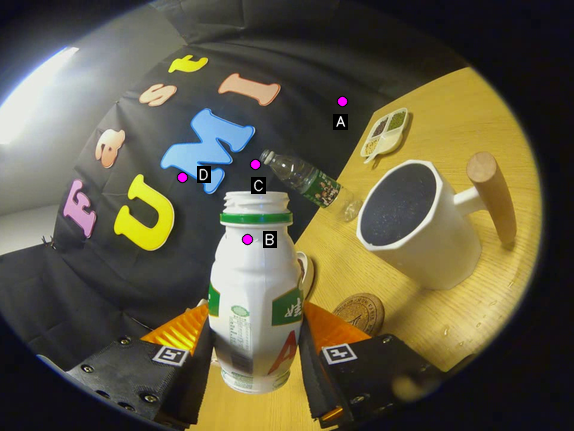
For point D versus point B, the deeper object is point D.
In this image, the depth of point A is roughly 67.4 cm.
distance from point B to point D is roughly 71.3 cm
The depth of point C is 69.0 cm.
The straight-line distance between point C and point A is 49.6 cm.
